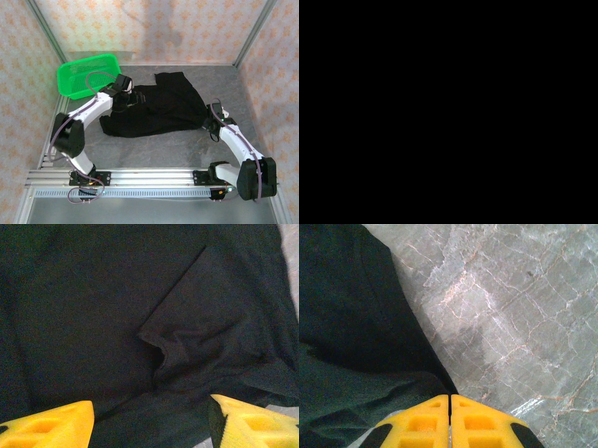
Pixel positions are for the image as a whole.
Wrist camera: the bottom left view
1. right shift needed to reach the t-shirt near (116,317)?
No
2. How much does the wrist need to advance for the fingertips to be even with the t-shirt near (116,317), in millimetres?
Around 121 mm
